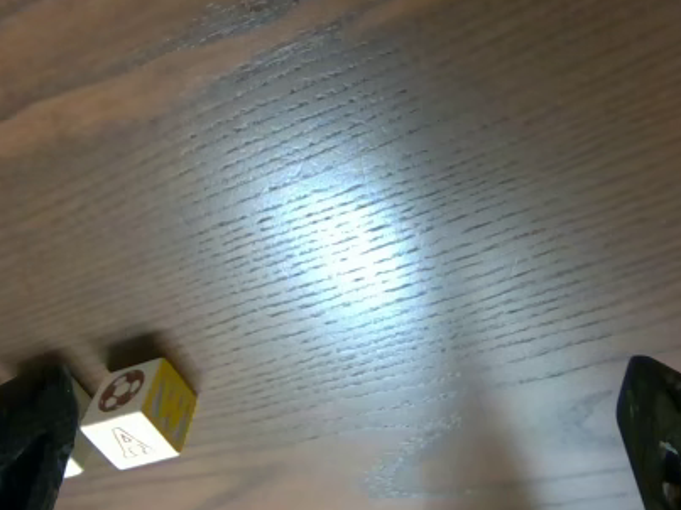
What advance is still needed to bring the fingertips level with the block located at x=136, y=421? Projected onto the approach axis, the distance from the fingertips to the block located at x=136, y=421 comes to 0.087 metres.
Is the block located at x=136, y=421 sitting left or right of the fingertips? For alignment with the block located at x=136, y=421, the direction of travel is left.
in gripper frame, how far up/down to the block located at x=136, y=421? The gripper's vertical error to the block located at x=136, y=421, expressed in its own frame, is 0.095 metres down.
